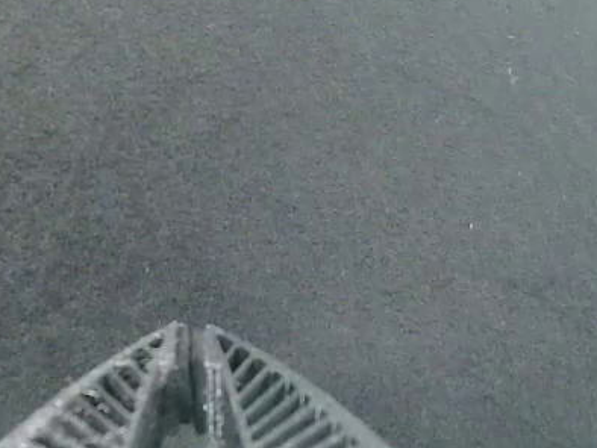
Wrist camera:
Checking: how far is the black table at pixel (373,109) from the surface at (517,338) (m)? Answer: The surface at (517,338) lies at a distance from the black table at pixel (373,109) of about 0.101 m.
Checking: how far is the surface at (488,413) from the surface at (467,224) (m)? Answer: The surface at (467,224) lies at a distance from the surface at (488,413) of about 0.070 m.
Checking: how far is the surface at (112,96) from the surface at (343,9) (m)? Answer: The surface at (343,9) lies at a distance from the surface at (112,96) of about 0.112 m.
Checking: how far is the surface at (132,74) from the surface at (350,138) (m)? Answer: The surface at (350,138) lies at a distance from the surface at (132,74) of about 0.085 m.
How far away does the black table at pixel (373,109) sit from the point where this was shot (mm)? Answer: The distance from the camera to the black table at pixel (373,109) is 273 mm.
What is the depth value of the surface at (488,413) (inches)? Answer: Measured from the camera, the surface at (488,413) is 8.4 in away.
